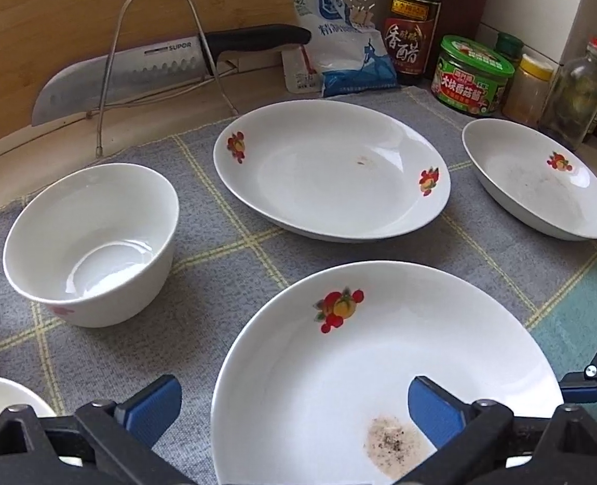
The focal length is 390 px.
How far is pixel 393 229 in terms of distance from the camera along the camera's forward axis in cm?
27.1

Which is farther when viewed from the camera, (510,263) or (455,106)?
(455,106)

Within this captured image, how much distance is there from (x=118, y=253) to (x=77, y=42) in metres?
0.21

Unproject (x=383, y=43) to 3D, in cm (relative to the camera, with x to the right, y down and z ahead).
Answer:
(11.6, -27.7, 47.4)

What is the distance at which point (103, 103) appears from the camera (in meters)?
0.31

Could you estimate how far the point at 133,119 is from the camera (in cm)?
37.6

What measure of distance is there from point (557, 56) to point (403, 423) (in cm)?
54.1

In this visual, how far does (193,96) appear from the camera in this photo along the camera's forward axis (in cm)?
41.7

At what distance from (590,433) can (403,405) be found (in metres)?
0.13

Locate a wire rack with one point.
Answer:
(114, 70)

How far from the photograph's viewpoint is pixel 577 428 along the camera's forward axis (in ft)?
0.22

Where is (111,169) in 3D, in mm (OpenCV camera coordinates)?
(-121, -51, 229)

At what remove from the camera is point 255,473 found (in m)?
0.14

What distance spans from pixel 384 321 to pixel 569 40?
50.5 centimetres

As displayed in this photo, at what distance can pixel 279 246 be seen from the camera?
0.867 feet

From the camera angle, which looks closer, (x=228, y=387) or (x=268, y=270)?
(x=228, y=387)

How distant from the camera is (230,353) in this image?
0.17 meters

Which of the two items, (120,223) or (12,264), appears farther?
(120,223)
